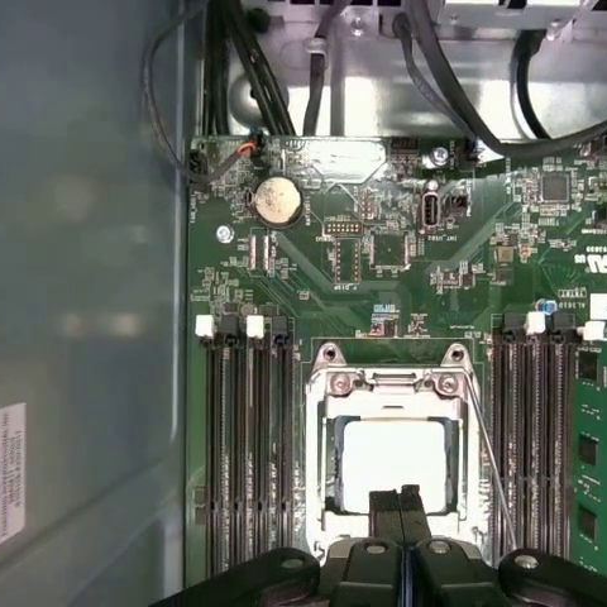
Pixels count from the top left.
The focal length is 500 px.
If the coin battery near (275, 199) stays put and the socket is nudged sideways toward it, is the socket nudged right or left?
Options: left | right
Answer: left
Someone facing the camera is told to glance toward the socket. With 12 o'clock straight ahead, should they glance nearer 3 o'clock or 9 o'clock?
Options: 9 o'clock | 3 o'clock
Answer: 9 o'clock
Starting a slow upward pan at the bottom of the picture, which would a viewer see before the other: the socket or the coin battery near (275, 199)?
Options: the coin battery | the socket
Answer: the socket
